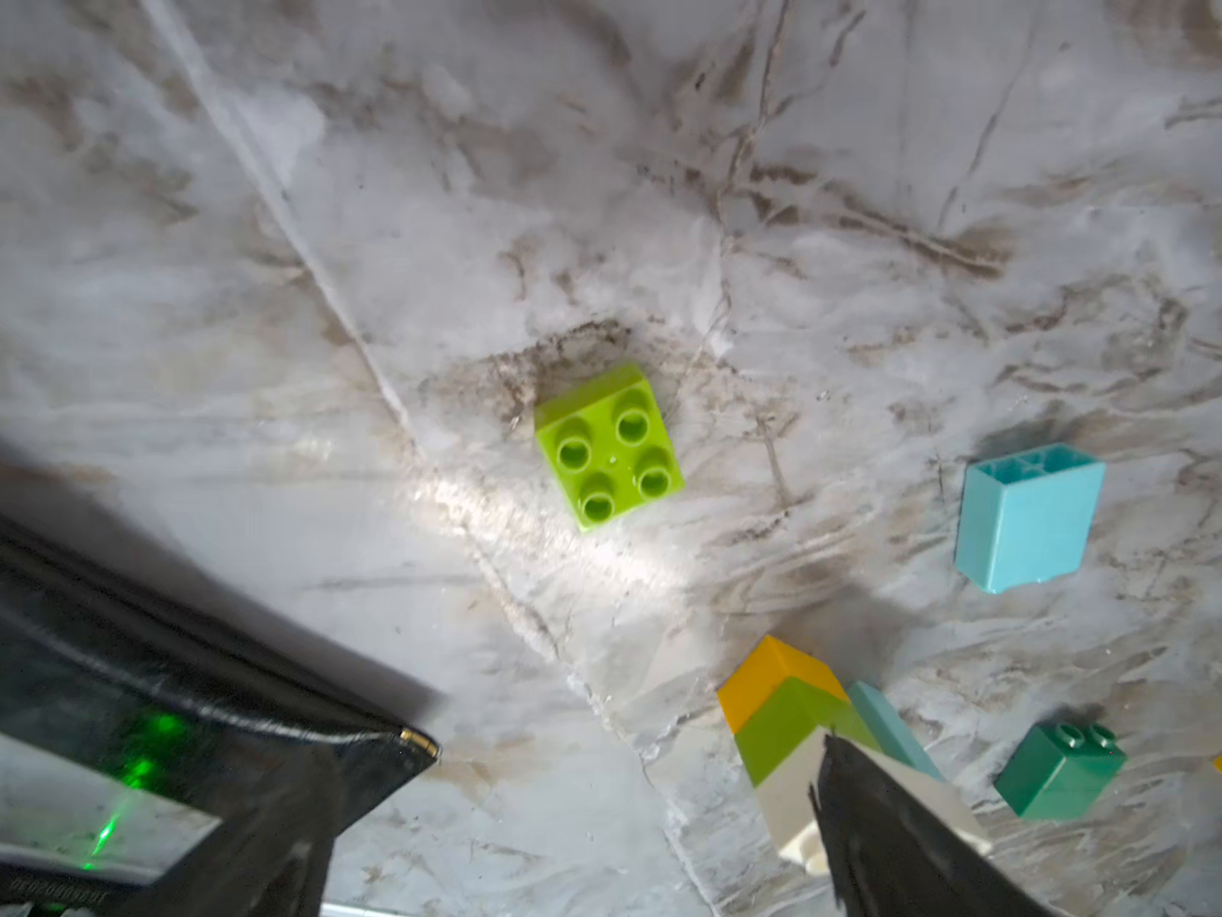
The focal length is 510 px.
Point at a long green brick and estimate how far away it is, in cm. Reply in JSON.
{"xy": [802, 708], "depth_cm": 16.5}
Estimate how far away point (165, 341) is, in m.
0.132
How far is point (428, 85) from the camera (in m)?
0.115
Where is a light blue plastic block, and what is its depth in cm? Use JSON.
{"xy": [1031, 494], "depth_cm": 15.5}
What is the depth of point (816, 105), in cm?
12.3
